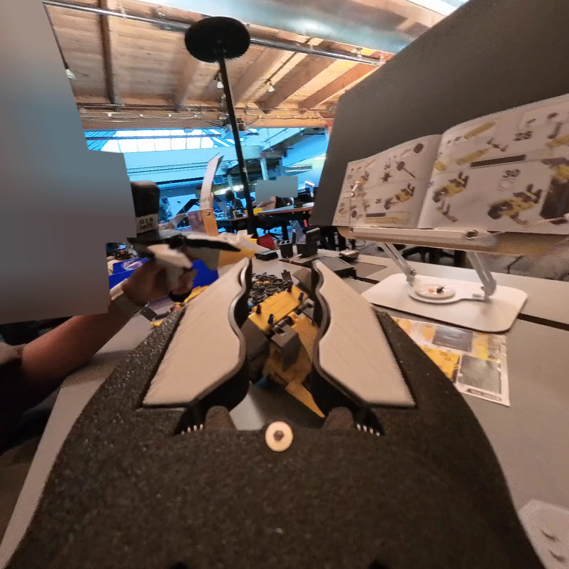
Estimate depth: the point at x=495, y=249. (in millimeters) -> Approximately 267mm
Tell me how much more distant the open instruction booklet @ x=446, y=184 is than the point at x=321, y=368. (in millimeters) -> Approximately 231mm
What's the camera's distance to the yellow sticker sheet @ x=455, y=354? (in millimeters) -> Approximately 296mm
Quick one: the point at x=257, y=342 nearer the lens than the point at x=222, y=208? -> Yes
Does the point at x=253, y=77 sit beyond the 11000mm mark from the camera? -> No
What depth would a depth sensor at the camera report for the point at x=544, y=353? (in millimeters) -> Approximately 275mm
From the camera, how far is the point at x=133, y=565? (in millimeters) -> Approximately 37mm
